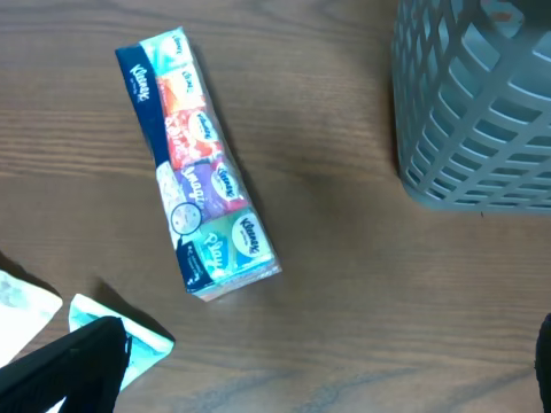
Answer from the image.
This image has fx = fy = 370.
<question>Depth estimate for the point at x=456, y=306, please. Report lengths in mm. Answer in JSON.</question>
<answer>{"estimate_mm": 332}</answer>
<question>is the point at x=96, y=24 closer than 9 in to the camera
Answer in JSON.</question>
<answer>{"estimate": false}</answer>
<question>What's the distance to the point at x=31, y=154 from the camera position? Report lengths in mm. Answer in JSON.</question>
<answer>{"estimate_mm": 405}</answer>
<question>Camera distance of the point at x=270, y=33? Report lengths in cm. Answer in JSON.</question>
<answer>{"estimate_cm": 46.5}</answer>
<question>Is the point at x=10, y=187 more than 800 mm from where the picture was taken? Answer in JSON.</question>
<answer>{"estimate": false}</answer>
